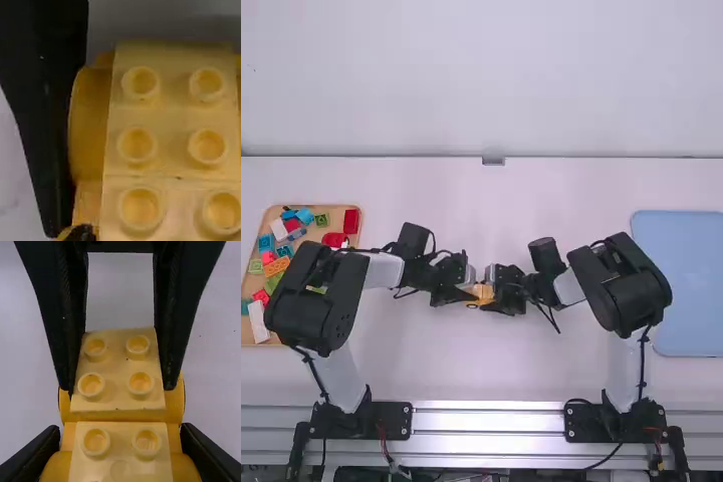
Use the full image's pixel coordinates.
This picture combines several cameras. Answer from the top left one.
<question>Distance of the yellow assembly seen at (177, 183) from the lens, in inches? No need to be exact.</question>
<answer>about 4 inches</answer>
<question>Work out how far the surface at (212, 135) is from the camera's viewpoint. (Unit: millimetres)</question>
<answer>about 100 millimetres</answer>
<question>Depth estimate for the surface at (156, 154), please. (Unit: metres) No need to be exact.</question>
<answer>about 0.10 metres</answer>
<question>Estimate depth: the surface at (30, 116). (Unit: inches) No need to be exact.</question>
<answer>about 4 inches</answer>
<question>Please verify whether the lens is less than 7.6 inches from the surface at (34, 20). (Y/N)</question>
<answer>Y</answer>
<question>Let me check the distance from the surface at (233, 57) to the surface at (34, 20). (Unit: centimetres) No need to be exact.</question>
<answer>about 5 centimetres</answer>
